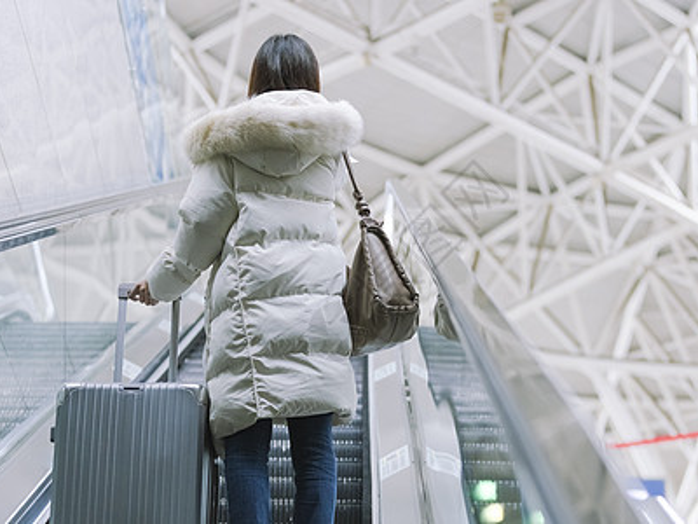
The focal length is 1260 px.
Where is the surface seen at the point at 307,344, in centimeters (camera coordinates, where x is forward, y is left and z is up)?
(362, 12, -24)

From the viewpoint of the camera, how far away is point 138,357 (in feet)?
22.3

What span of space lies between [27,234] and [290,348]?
141 centimetres

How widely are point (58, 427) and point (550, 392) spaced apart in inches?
82.1

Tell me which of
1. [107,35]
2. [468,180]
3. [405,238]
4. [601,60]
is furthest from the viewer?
[468,180]

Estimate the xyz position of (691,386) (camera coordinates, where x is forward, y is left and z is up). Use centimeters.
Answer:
(2767, -764, -278)

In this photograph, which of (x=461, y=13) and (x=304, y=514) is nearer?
(x=304, y=514)

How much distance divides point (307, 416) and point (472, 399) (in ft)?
2.25

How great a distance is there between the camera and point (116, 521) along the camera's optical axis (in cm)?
364

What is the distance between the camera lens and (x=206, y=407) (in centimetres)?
370

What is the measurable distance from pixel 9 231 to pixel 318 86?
1211 millimetres

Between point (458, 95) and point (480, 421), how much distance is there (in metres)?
14.0

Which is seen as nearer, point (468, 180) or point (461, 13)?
point (461, 13)

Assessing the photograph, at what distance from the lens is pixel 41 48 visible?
280 inches

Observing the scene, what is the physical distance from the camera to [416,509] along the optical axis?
14.3 feet

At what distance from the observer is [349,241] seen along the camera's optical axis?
1009 inches

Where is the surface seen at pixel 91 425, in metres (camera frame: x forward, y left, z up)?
(3.68, 0.75, -0.47)

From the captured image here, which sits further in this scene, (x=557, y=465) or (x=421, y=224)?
(x=421, y=224)

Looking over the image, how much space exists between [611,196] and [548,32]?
5128 millimetres

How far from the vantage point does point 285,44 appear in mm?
3869

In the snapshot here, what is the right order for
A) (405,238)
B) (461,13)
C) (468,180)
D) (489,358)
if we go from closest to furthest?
(489,358) < (405,238) < (461,13) < (468,180)

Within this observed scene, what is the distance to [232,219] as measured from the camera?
12.3 feet

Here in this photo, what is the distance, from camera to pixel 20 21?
22.1 feet
